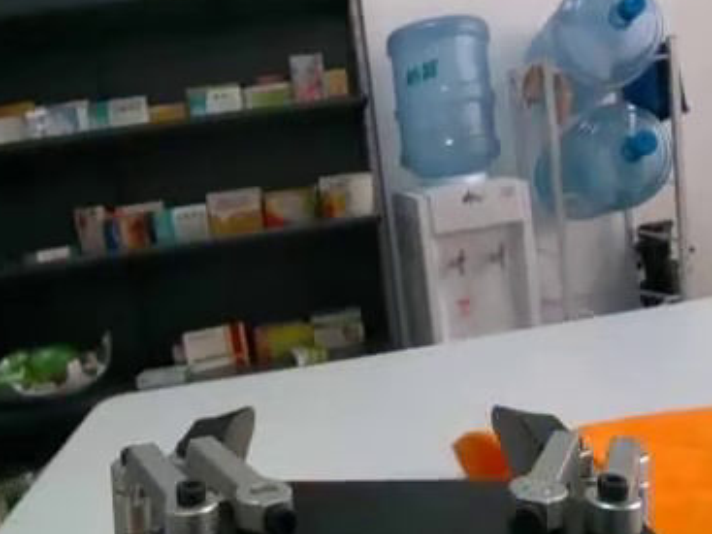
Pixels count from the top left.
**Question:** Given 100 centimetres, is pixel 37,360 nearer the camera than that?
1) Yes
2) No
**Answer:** 2)

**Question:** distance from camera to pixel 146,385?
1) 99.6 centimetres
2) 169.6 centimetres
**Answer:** 2)

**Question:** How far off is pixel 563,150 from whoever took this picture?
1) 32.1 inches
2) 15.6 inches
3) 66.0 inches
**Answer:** 3)

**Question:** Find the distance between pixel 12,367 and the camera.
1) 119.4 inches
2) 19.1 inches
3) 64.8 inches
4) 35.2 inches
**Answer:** 3)

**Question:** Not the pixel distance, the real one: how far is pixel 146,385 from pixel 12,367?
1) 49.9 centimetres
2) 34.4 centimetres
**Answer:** 2)

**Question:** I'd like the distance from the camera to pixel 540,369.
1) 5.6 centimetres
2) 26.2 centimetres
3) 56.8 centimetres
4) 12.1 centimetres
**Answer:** 3)

